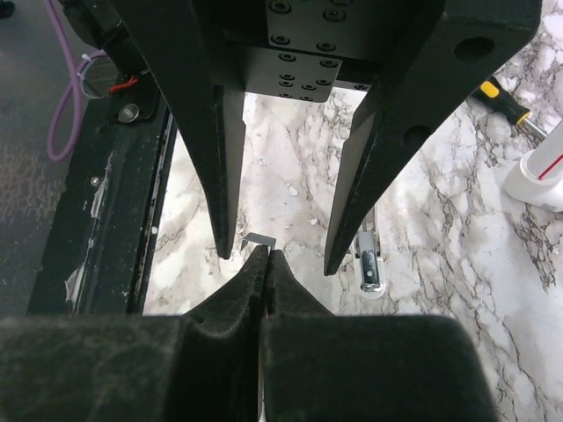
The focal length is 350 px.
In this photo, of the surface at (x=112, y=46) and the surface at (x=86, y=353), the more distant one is the surface at (x=112, y=46).
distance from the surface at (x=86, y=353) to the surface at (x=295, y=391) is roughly 1.9 cm
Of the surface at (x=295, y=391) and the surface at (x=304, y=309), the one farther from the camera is the surface at (x=304, y=309).
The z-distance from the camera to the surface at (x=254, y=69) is 13.7 cm.
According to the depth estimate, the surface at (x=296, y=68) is 13.0 cm from the camera.
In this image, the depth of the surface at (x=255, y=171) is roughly 39.2 cm.
